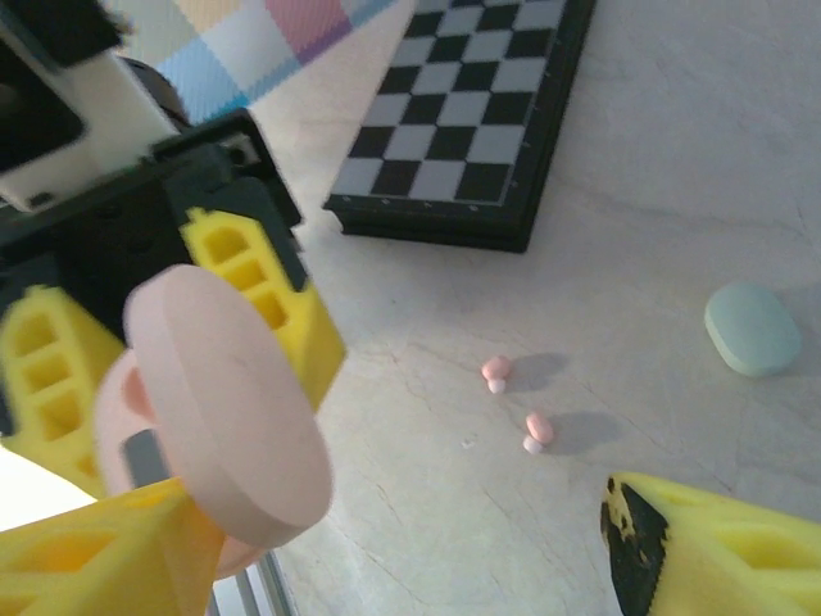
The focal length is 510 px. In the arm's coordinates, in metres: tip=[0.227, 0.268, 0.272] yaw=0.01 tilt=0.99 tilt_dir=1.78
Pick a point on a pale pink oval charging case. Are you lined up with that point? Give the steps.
Pale pink oval charging case: at (203, 384)
Spot straight below the gripper: (532, 559)
Error right in the picture ≈ -0.031 m
Error up in the picture ≈ 0.017 m
Picture right, in the arm's axes = (cos(yaw), sin(yaw)) = (cos(0.01), sin(0.01)) = (1.000, 0.010)
Picture up, in the arm's axes = (-sin(yaw), cos(yaw)) = (-0.010, 1.000)
Move = error right · picture right + error up · picture up = -0.031 · (1.000, 0.010) + 0.017 · (-0.010, 1.000) = (-0.031, 0.017) m
Target = tip + move = (0.227, 0.268) + (-0.031, 0.017) = (0.196, 0.285) m
Distance to move = √((-0.031)² + 0.017²) = 0.035 m
Lined up (within 0.02 m)? 0.035 ≥ 0.02, so no
